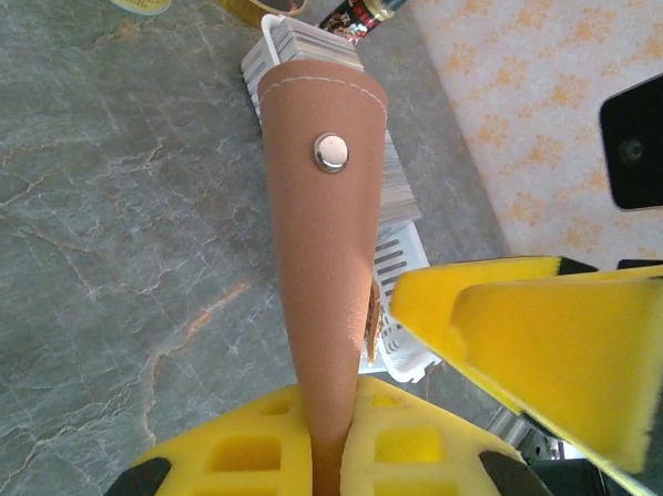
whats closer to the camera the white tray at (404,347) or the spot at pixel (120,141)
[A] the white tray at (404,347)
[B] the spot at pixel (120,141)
[B]
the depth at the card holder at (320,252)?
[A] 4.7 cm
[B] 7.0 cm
[B]
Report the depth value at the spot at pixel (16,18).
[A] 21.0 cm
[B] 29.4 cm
[A]
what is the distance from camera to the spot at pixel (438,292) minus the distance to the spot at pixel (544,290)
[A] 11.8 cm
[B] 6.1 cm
[B]
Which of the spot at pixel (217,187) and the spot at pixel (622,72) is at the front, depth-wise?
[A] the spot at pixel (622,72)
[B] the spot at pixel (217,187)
[B]
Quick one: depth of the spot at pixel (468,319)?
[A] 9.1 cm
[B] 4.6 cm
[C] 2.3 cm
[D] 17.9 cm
[A]
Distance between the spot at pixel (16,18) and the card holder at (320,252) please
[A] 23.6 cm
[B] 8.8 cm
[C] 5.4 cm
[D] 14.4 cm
[A]
